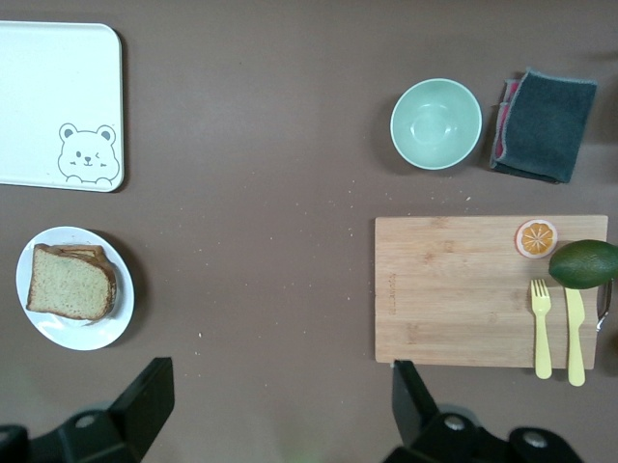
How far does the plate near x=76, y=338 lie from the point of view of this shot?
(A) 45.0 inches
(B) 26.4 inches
B
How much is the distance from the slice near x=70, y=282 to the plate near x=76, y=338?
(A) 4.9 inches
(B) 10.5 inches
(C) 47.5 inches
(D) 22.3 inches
A
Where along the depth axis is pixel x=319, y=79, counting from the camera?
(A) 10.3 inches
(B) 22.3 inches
B
